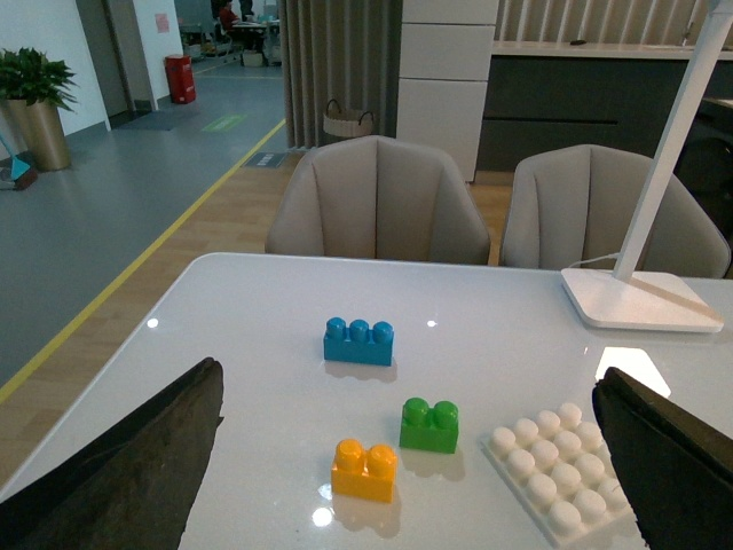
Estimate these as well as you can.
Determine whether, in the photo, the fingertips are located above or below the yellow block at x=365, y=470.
above

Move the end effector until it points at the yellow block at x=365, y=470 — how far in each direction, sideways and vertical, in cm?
left 0.8; down 31.7

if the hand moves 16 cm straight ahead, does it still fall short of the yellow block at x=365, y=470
yes

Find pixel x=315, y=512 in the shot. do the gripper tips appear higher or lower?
higher

